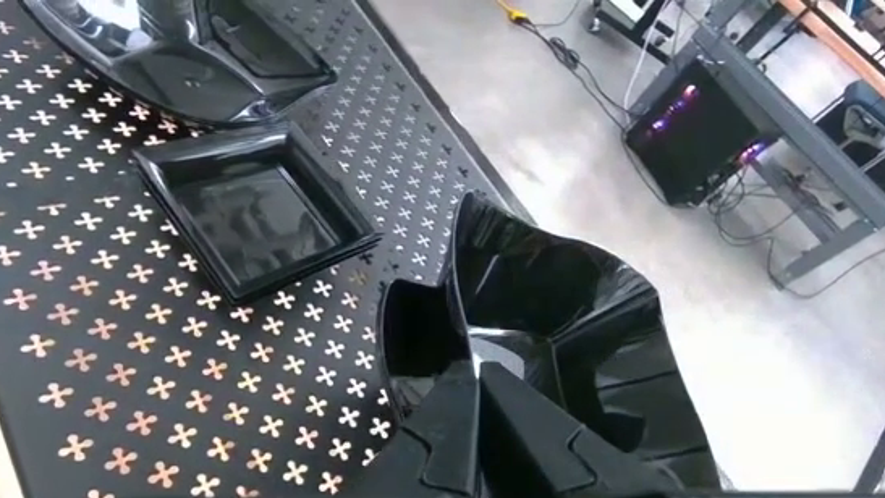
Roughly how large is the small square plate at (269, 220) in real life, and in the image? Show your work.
Real span: about 6.3 cm
Edges: (212, 135), (307, 275)
Span in pixels = sqrt((307 - 212)^2 + (275 - 135)^2) = 169 px
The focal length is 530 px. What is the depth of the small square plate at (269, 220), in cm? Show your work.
Distance from the camera = focal length * real span / span in pixels = 530 * 6.3 / 169 = 19.8 cm
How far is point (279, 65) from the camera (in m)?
0.217
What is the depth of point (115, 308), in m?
0.160
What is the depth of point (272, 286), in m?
0.179
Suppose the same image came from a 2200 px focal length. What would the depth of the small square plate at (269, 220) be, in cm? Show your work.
Distance from the camera = focal length * real span / span in pixels = 2200 * 6.3 / 169 = 82.0 cm
